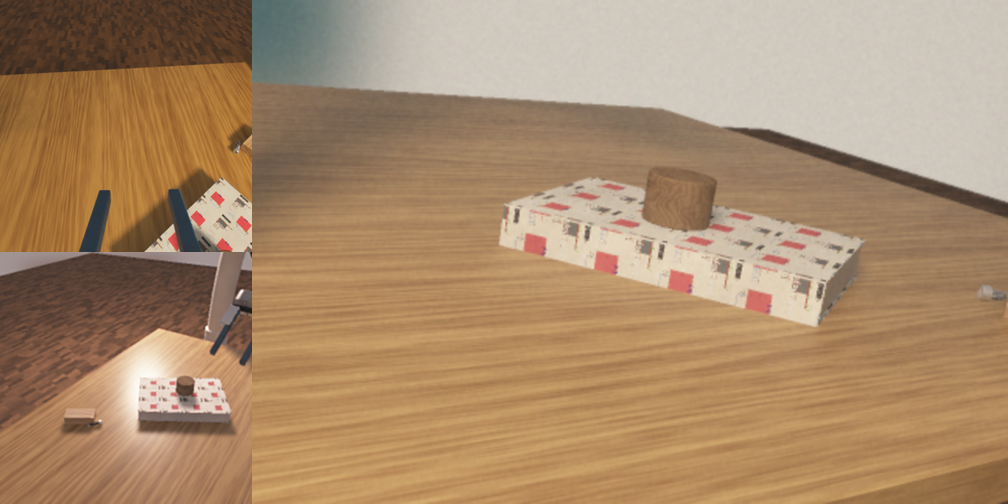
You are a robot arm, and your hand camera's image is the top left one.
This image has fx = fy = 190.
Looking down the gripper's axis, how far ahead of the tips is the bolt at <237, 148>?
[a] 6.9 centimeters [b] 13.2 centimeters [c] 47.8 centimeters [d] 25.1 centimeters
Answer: d
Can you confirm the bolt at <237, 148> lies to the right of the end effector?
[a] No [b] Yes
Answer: b
